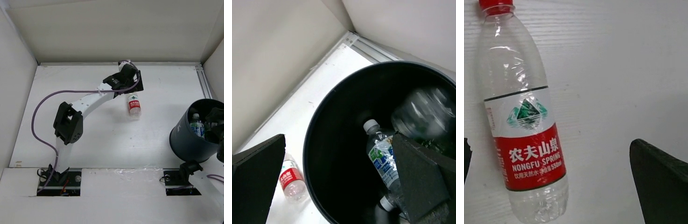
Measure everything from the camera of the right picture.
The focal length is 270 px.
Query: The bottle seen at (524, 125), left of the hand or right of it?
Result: left
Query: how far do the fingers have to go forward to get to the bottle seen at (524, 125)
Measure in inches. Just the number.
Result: 2.4
